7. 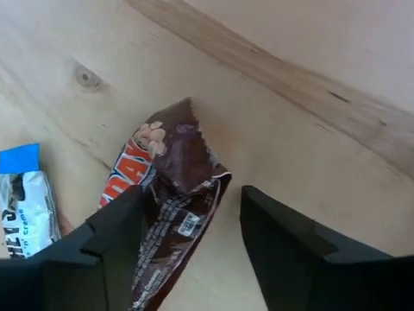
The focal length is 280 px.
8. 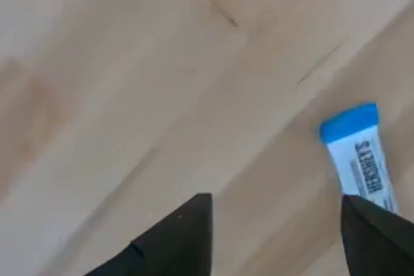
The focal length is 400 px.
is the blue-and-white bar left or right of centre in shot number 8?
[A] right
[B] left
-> A
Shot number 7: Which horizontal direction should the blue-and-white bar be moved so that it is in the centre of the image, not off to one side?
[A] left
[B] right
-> B
